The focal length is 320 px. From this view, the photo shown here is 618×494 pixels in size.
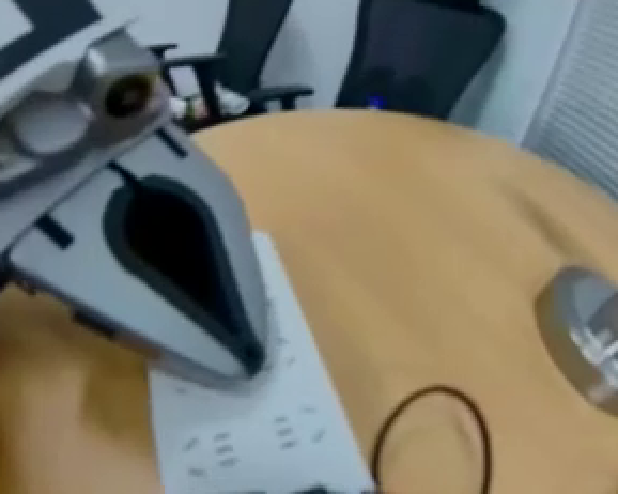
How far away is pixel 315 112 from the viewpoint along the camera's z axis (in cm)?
57.5

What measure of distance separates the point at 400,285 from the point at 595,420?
191 mm

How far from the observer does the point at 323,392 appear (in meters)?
0.15

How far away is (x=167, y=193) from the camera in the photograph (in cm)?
13.1

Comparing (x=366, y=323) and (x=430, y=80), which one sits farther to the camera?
(x=430, y=80)

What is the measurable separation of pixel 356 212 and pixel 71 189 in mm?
264

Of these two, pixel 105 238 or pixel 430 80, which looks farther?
pixel 430 80

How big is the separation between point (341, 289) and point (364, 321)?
34 millimetres

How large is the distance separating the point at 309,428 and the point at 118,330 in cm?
9.4

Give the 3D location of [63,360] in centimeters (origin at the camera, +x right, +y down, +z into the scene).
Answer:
(-17.2, 6.8, 18.0)

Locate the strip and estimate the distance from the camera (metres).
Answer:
[238,435], 0.127 metres

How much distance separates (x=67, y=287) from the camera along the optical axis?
9.0cm

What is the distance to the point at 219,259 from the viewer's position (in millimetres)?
135

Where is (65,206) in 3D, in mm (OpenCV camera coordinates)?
(-84, -18, 99)

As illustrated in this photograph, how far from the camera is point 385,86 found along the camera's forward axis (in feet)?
3.68

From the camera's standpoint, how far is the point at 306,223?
308 mm

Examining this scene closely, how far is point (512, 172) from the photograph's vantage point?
0.50m

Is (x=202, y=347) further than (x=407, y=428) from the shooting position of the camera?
No
